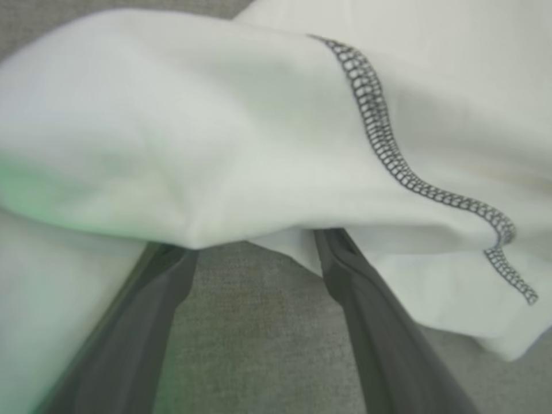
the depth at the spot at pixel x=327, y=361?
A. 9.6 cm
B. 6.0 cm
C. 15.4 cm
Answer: A. 9.6 cm
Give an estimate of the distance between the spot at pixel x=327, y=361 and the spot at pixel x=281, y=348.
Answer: 1.8 cm.
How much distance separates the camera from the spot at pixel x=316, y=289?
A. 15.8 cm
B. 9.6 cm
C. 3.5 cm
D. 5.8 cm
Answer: B. 9.6 cm
